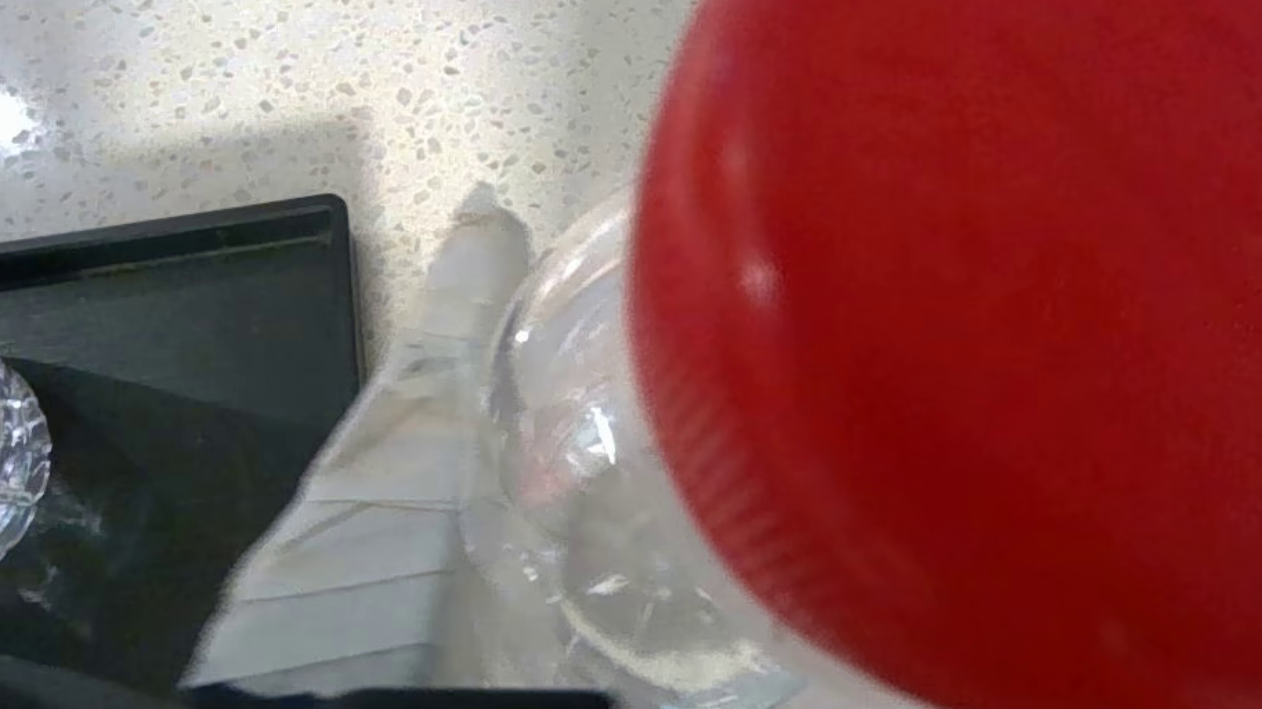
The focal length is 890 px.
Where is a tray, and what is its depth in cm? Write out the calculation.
Location: (174, 331)
Opposite edges: (68, 236), (134, 688)
Span in pixels = sqrt((134 - 68)**2 + (688 - 236)**2) = 457 px
Physical span ~ 11.1 cm
Distance from the camera = focal length * physical span / span in pixels = 890 * 11.1 / 457 = 21.6 cm
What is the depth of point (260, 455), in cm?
21.6
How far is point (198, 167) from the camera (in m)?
0.24
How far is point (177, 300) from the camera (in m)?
0.23
